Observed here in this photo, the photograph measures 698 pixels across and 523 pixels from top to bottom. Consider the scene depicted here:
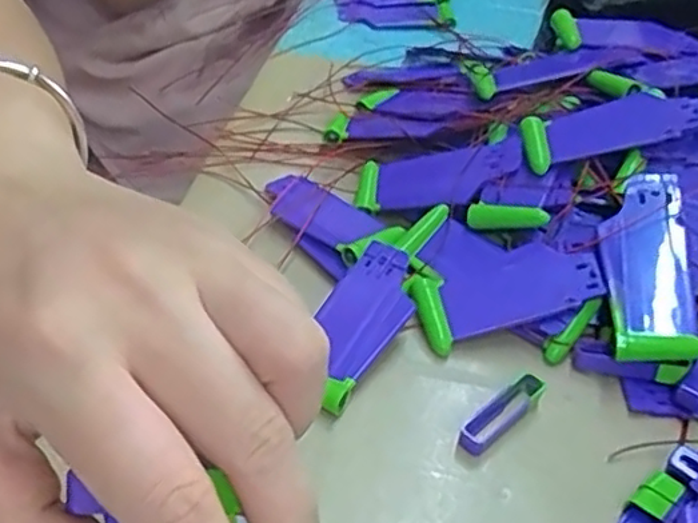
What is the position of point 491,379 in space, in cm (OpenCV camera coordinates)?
(6.2, 5.2, 33.8)

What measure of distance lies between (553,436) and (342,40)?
0.365 metres

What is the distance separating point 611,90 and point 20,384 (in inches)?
13.81

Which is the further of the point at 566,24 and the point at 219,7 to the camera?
the point at 219,7

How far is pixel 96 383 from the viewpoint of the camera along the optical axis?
0.486ft

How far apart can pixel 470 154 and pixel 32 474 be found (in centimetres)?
28.9

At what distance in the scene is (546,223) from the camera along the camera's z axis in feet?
1.227

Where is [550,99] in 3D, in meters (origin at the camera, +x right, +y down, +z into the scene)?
(0.111, -0.089, 0.426)

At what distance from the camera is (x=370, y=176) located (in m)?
0.433

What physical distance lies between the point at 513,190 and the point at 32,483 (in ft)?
0.901

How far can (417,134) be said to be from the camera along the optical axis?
17.35 inches

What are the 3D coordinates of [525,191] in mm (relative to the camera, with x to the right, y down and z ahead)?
(86, -35, 380)

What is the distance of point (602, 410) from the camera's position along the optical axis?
33.2 centimetres

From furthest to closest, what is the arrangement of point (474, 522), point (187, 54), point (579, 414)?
point (187, 54) → point (579, 414) → point (474, 522)

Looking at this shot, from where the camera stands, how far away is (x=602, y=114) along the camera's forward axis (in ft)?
1.293

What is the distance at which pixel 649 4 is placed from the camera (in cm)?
51.1

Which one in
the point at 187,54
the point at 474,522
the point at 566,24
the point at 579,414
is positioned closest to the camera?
the point at 474,522

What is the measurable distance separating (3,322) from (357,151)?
1.020 ft

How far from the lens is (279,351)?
16.2 cm

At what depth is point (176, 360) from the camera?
0.517 feet

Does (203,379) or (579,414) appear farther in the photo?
(579,414)

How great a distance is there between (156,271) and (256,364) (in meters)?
0.030

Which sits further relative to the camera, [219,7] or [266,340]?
[219,7]
